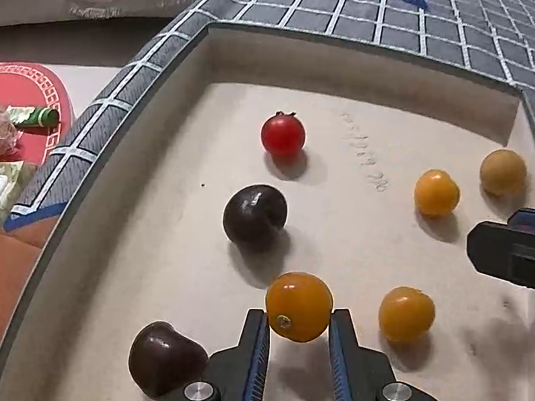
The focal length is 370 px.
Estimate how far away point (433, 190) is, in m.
0.162
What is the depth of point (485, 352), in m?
0.140
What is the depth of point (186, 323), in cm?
14.0
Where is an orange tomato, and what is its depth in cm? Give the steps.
Position in the image: (298, 306)
Edge pixels: (266, 295), (330, 317)
Span in pixels = √((330 - 266)² + (317 - 295)²) = 68 px
Real span ≈ 2.2 cm
Distance from the camera = focal length × real span / span in pixels = 370 × 2.2 / 68 = 12.0 cm
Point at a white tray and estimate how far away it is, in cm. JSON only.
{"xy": [356, 101], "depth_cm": 21.9}
